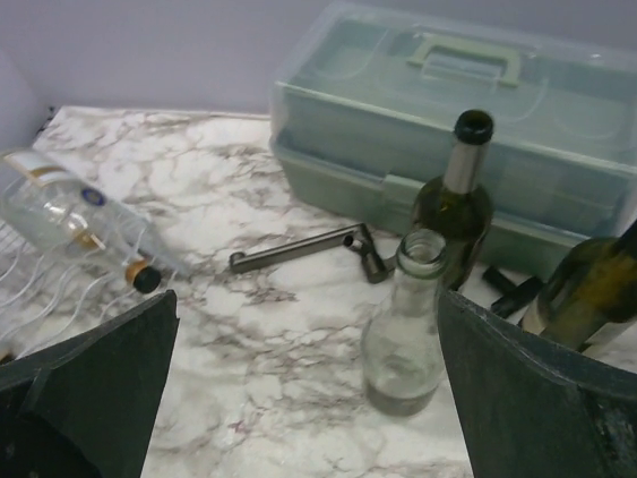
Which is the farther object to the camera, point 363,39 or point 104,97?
point 104,97

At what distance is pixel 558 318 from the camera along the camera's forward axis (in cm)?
39.2

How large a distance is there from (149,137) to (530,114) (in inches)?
24.33

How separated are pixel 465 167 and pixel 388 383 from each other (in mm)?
193

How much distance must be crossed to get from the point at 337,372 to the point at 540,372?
466mm

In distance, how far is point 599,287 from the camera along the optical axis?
0.348 meters

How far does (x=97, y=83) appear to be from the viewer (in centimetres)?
81.2

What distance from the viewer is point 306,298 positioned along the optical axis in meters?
0.584

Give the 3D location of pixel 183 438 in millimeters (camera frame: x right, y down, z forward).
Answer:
(-154, 228, 500)

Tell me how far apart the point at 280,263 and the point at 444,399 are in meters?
0.273

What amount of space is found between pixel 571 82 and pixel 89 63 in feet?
2.464

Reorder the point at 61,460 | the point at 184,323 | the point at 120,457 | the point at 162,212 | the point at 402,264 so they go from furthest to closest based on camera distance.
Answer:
1. the point at 162,212
2. the point at 184,323
3. the point at 402,264
4. the point at 120,457
5. the point at 61,460

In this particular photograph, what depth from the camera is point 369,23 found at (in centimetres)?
55.1

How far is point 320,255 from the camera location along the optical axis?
618mm

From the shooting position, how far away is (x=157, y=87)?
31.17 inches

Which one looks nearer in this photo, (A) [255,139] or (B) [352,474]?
(B) [352,474]

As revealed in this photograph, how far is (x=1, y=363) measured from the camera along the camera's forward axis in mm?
498

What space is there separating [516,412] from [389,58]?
0.485 metres

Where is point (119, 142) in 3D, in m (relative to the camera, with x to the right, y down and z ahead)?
(-0.352, -0.171, 0.786)

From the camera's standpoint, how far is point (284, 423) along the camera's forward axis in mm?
500

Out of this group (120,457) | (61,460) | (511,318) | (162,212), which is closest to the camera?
(61,460)

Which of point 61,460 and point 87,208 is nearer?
point 61,460

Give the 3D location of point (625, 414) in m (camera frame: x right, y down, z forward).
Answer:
(0.040, 0.023, 0.057)
